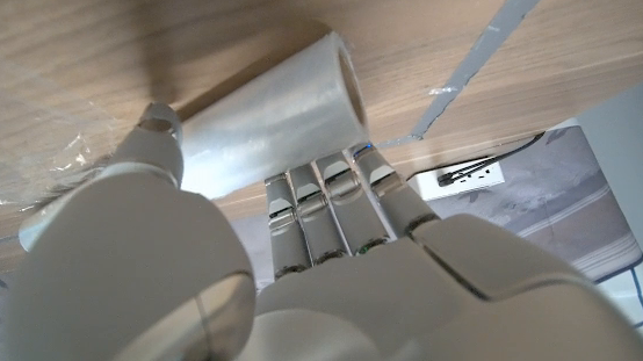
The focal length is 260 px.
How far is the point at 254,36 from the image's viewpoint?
0.106 m

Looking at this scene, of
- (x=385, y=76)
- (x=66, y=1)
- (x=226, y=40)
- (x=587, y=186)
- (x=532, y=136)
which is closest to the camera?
(x=66, y=1)

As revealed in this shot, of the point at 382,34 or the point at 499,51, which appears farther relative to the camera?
the point at 499,51

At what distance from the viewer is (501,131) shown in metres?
0.347

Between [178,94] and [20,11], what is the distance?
5.7 centimetres

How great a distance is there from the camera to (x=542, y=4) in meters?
0.136

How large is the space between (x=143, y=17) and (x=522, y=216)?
2.054 feet

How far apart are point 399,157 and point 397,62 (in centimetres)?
21.1

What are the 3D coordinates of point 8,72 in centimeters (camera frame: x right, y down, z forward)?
(-11.9, -3.8, 8.9)

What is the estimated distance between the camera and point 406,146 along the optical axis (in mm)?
313

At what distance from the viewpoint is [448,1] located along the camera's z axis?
117 millimetres

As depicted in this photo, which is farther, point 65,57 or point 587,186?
point 587,186

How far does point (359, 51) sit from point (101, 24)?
0.105 m

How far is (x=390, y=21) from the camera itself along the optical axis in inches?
4.70

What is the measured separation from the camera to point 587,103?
31.7cm

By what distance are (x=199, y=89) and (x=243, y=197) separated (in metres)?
0.249

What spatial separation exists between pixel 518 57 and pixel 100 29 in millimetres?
219

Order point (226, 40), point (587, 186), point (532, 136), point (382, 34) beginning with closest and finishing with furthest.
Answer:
1. point (226, 40)
2. point (382, 34)
3. point (532, 136)
4. point (587, 186)

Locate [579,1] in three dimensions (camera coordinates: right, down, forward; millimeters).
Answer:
(123, -79, 143)

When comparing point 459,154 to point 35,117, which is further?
point 459,154

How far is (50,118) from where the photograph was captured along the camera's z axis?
117mm

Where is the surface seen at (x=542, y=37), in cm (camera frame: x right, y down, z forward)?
(12.3, -7.3, 16.3)

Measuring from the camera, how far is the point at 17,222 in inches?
9.54
